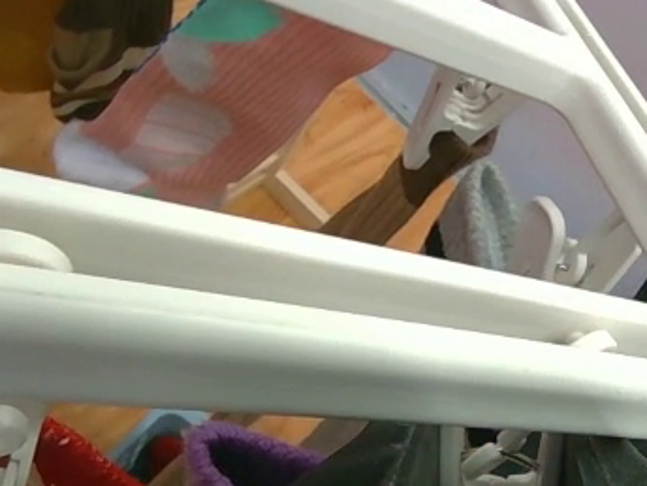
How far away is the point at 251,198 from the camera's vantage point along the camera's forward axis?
735mm

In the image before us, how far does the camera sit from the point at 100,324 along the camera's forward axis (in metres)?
0.080

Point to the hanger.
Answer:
(164, 332)

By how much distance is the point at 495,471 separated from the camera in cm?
13.6

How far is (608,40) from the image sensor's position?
2.393ft

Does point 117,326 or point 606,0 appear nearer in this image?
point 117,326

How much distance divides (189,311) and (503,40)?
11.0cm

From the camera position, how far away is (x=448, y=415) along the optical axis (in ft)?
0.317

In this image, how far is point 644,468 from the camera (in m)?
0.093

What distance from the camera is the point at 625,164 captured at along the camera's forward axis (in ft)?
0.512

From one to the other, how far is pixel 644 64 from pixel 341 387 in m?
0.717

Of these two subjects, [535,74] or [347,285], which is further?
[535,74]

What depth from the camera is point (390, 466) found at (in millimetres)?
98

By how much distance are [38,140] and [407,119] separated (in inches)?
14.79

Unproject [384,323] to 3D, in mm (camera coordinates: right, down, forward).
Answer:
(7, 9, 91)

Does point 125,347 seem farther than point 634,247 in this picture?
No

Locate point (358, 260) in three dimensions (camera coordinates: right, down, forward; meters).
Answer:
(0.004, 0.002, 0.097)
